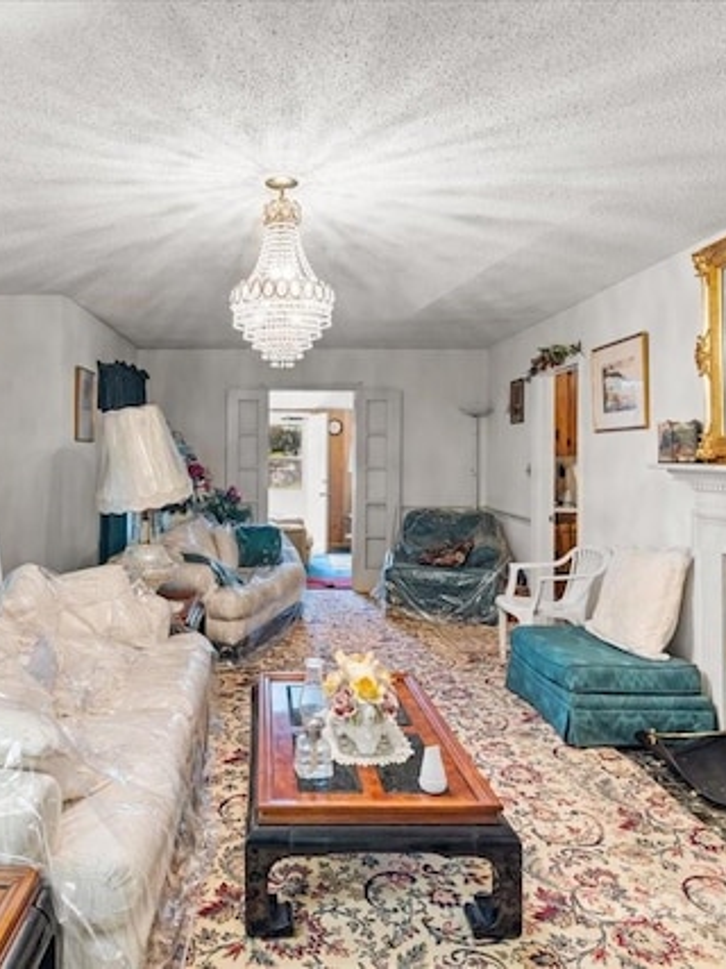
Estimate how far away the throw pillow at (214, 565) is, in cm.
478.5
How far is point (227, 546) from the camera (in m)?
5.688
